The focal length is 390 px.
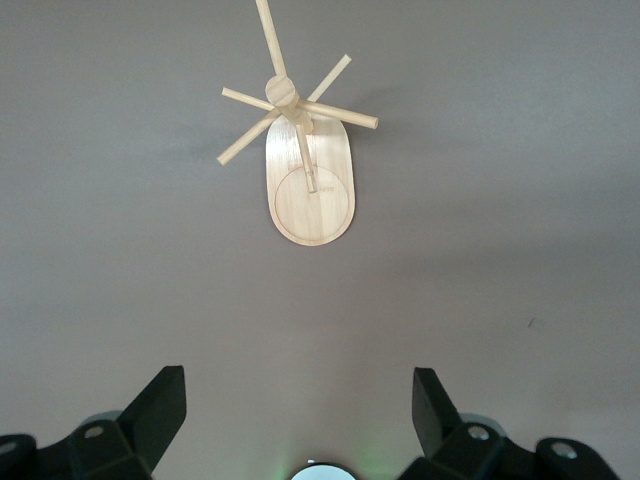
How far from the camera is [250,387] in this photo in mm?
695

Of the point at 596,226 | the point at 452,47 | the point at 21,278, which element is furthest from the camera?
the point at 21,278

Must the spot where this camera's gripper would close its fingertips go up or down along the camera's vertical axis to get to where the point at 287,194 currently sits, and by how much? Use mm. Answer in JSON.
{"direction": "up", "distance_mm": 141}

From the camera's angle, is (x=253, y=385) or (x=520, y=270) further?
(x=253, y=385)

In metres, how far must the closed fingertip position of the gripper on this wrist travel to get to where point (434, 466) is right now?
0.087

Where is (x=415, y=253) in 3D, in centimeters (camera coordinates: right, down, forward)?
(15.2, 1.5, 63.9)

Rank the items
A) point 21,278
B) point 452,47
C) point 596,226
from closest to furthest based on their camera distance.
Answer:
point 452,47 → point 596,226 → point 21,278

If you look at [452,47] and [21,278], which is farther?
[21,278]

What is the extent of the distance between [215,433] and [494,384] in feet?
1.689

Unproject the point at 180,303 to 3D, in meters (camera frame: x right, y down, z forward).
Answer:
(-0.246, 0.102, 0.668)

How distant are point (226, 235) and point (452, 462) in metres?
0.588

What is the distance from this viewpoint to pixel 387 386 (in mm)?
687

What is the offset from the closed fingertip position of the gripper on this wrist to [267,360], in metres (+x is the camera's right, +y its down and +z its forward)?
(-0.088, 0.143, 0.520)

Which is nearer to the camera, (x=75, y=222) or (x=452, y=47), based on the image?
(x=452, y=47)

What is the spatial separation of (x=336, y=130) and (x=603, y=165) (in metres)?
0.424

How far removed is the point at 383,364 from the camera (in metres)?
0.679

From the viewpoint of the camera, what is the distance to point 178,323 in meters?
0.675

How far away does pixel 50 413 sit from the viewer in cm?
71.6

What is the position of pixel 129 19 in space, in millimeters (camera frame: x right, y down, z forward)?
(-294, -341, 583)

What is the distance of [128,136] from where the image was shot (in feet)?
2.019

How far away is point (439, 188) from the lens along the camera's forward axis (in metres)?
0.618

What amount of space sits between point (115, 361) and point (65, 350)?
0.092 meters

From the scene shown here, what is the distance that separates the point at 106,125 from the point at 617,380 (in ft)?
3.159

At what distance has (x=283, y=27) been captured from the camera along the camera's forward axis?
579 millimetres

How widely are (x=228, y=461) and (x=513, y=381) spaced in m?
0.544

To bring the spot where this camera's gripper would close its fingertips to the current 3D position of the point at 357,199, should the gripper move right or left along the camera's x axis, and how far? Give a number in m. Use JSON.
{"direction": "right", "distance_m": 0.065}

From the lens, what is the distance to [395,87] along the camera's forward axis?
0.591 meters
